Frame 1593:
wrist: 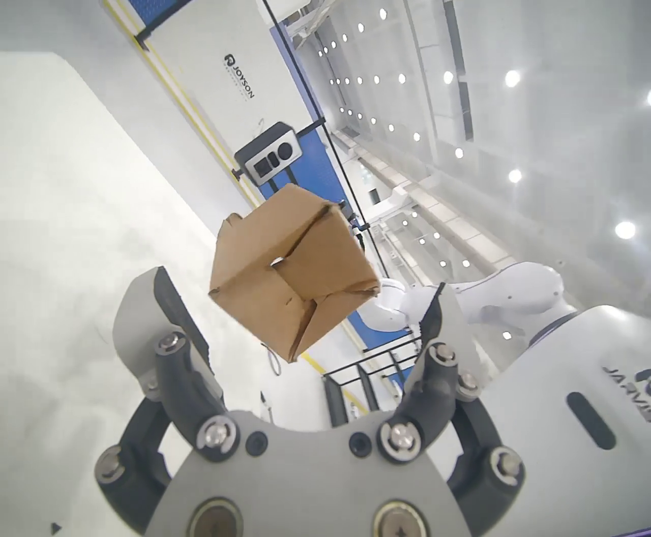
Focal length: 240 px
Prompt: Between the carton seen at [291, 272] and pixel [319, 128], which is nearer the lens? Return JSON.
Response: {"estimate": "carton seen at [291, 272]"}

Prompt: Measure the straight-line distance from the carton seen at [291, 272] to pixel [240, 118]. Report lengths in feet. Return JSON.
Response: {"estimate_ft": 9}

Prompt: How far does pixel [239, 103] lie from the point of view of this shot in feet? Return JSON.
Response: {"estimate_ft": 8}

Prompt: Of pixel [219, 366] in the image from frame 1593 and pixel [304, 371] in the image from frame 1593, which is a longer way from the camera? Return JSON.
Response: {"estimate": "pixel [304, 371] in the image from frame 1593"}

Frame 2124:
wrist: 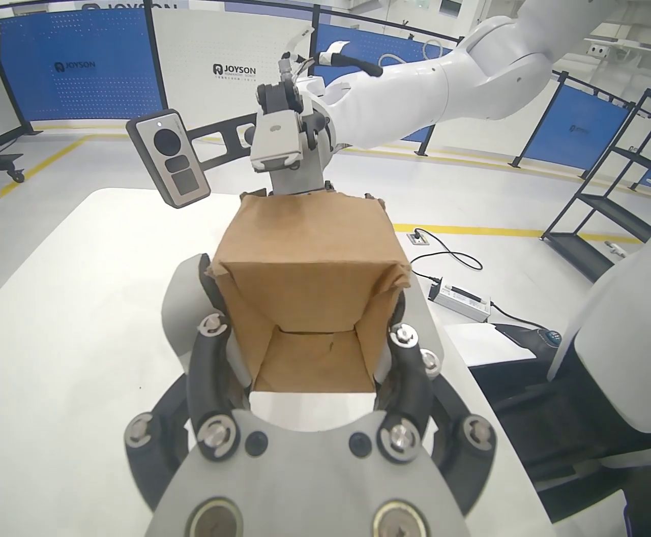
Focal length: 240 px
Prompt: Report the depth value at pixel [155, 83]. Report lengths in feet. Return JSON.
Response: {"estimate_ft": 7}

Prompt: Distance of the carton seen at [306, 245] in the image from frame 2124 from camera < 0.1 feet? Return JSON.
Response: {"estimate": false}

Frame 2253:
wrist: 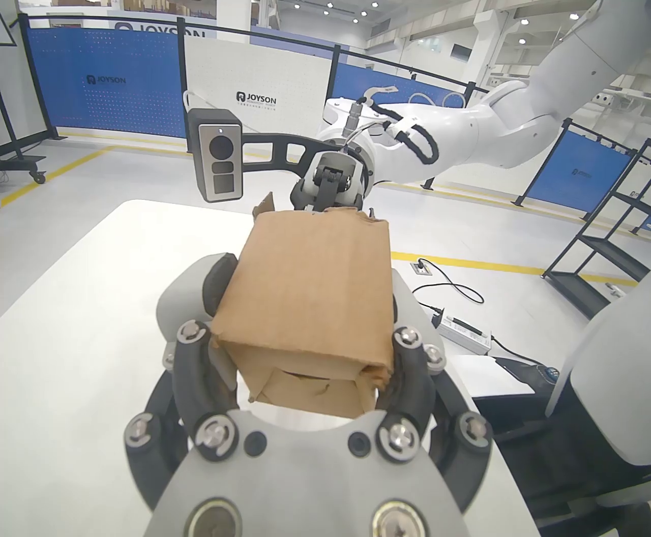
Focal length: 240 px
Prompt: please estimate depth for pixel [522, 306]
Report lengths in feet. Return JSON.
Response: {"estimate_ft": 5}

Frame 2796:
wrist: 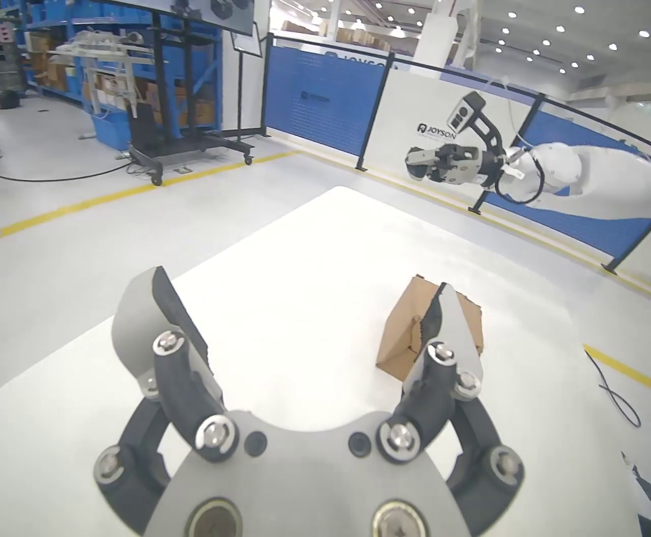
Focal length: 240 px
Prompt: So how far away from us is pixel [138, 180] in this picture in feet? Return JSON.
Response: {"estimate_ft": 6}

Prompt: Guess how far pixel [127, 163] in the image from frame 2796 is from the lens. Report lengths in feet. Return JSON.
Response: {"estimate_ft": 6}

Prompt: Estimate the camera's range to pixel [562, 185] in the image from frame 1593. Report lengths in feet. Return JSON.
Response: {"estimate_ft": 11}

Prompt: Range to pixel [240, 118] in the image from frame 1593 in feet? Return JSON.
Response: {"estimate_ft": 8}

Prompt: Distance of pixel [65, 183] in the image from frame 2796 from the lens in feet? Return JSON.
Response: {"estimate_ft": 5}

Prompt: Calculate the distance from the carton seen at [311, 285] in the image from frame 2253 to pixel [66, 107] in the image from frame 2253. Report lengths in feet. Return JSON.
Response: {"estimate_ft": 12}

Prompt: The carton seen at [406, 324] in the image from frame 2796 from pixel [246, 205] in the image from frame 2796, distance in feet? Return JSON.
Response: {"estimate_ft": 6}

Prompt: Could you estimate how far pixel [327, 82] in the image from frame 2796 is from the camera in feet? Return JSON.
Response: {"estimate_ft": 9}

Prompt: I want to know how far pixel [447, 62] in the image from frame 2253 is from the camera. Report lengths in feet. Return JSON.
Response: {"estimate_ft": 12}

